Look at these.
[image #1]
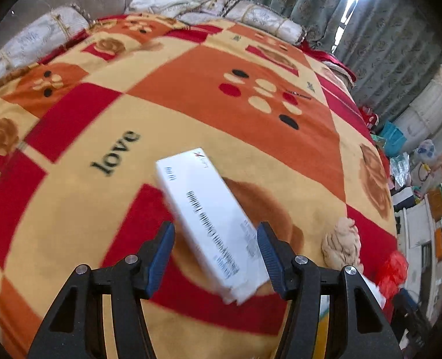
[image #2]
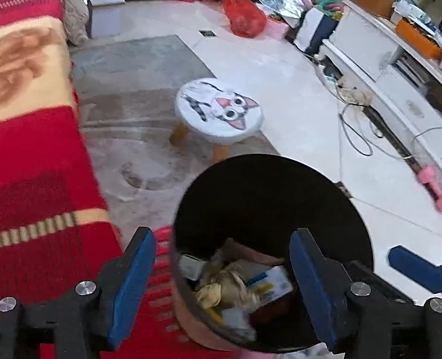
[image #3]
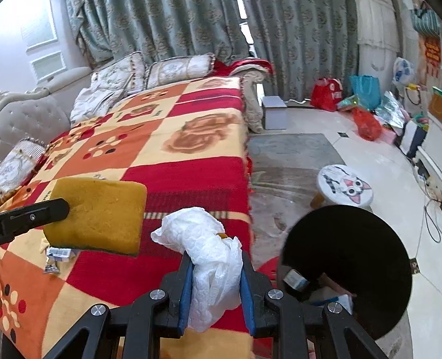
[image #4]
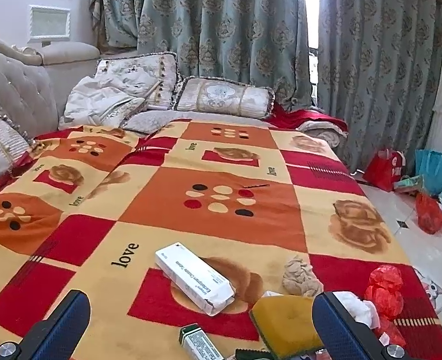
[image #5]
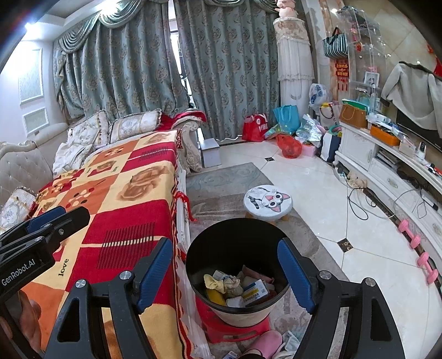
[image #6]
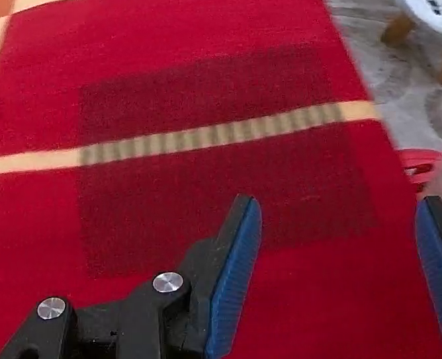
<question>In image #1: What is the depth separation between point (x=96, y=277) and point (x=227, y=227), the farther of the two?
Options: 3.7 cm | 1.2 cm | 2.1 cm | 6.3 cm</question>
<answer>6.3 cm</answer>
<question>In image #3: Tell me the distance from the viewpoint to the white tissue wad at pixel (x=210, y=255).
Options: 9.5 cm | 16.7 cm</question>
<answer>9.5 cm</answer>
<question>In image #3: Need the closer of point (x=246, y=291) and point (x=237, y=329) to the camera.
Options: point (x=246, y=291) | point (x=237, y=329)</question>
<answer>point (x=246, y=291)</answer>
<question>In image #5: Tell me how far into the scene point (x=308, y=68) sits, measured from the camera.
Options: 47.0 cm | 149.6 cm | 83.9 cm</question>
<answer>149.6 cm</answer>
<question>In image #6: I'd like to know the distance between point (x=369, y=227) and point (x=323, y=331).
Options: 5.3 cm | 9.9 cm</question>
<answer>5.3 cm</answer>
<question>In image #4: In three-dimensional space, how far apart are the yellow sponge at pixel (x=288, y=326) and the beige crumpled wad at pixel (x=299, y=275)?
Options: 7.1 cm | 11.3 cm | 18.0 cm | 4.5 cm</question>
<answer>11.3 cm</answer>
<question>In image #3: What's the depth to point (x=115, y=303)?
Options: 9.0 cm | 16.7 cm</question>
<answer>16.7 cm</answer>
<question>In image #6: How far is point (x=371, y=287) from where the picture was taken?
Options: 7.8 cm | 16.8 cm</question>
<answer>16.8 cm</answer>
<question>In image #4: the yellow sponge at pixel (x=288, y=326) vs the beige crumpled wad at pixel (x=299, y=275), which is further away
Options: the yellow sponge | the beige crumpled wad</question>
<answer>the beige crumpled wad</answer>
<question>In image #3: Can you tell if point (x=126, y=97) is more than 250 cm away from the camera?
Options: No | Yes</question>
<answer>No</answer>
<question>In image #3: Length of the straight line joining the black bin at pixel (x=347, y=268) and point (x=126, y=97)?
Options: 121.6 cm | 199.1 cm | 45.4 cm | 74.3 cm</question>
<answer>199.1 cm</answer>
